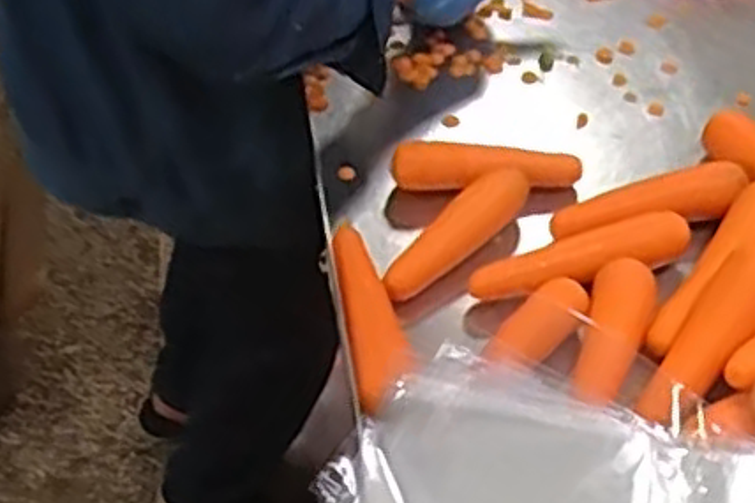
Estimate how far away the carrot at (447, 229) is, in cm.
79.3
